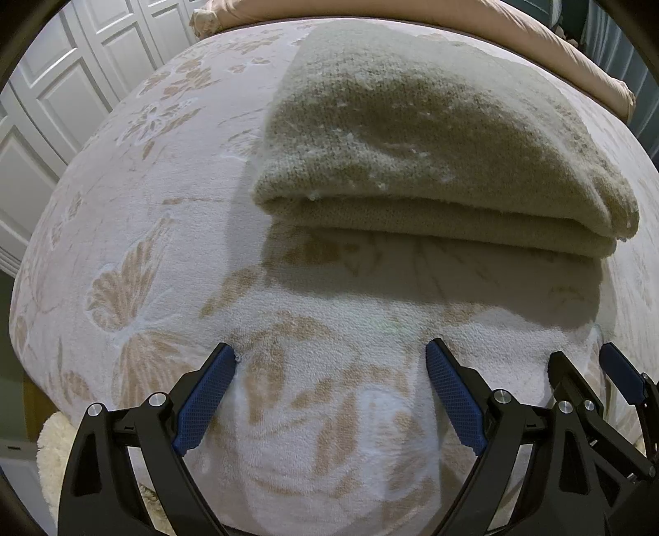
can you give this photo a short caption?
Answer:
a robot gripper reaches over a bed with a folded knit item lying on a floral cover.
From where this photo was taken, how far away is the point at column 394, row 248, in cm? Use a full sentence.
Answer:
Measured from the camera, the point at column 394, row 248 is 12.7 centimeters away.
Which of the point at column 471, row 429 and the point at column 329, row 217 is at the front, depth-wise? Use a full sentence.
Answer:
Between the point at column 471, row 429 and the point at column 329, row 217, the one that comes first in depth is the point at column 471, row 429.
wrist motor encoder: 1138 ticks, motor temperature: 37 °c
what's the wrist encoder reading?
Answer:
1138 ticks
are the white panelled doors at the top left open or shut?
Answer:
they look shut
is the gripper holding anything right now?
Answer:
no, nothing
